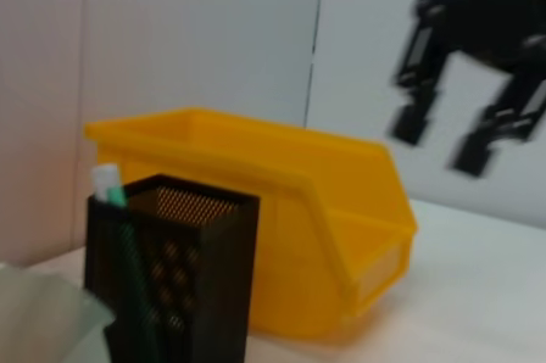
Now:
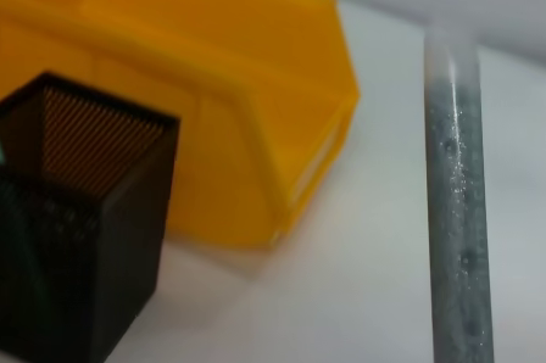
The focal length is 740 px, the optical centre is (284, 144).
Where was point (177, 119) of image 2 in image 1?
[257, 198]
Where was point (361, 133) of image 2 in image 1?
[426, 277]
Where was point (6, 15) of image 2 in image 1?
[133, 153]
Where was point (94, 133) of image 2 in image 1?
[195, 219]
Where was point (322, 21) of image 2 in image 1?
[376, 161]
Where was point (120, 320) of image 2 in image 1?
out of view
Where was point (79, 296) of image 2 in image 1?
[181, 323]
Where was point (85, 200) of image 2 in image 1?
[188, 228]
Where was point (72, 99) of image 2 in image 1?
[179, 193]
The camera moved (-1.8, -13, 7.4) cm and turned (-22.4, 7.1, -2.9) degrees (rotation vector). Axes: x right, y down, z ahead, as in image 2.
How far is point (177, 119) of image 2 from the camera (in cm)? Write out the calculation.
Same point in image 1: (257, 198)
Lens distortion: small
With the camera's turn undone = (257, 198) rotated by (22.4, -7.1, 2.9) degrees = (164, -105)
Parallax in y = -105 - 119 = -224 px
Pixels from centre = -105 - 144 = -249 px
Depth = (focal length × move down - pixels from centre × move ahead) / parallax = (740 × (-13) - (-249) × 7.4) / (-224) = (-9620 - (-1842.6)) / (-224) = -7777.4 / (-224) = 34.7 cm
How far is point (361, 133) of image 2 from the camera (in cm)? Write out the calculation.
Same point in image 1: (426, 277)
Lens distortion: small
With the camera's turn undone = (426, 277) rotated by (22.4, -7.1, 2.9) degrees = (333, -12)
Parallax in y = -12 - 133 = -145 px
Pixels from centre = -12 - 144 = -156 px
Depth = (focal length × move down - pixels from centre × move ahead) / parallax = (740 × (-13) - (-156) × 7.4) / (-145) = (-9620 - (-1154.4)) / (-145) = -8465.6 / (-145) = 58.4 cm
